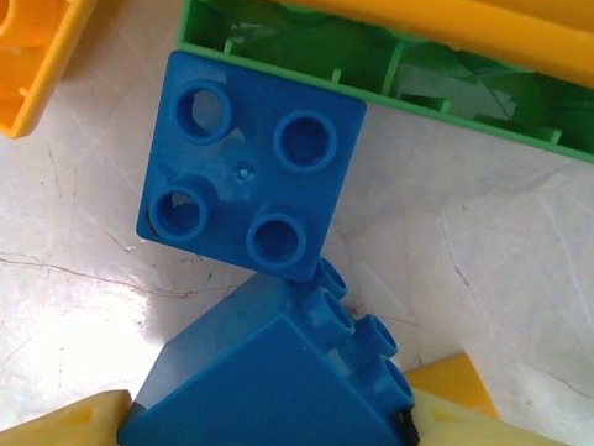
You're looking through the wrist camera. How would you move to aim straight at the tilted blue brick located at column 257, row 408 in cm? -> 0.0 left and 1.4 up
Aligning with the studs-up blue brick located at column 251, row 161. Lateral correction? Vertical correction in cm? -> 0.1 left and 4.9 up
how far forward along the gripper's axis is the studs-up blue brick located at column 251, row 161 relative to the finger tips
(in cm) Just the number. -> 0.7
